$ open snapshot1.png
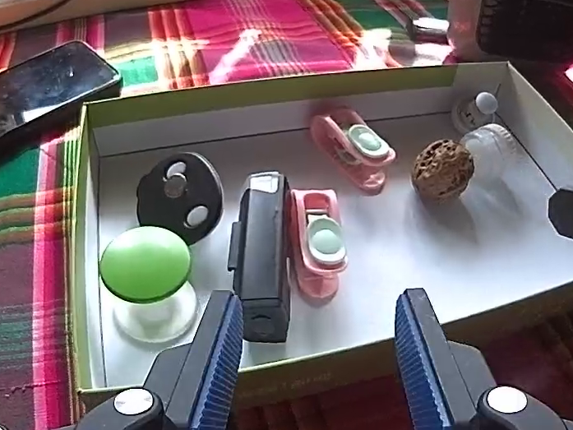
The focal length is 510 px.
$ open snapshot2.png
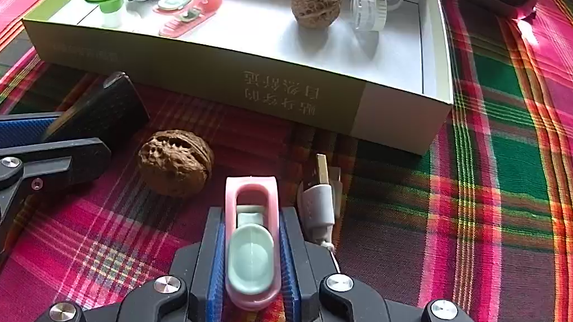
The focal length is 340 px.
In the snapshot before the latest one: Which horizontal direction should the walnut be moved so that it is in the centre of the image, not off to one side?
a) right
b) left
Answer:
b
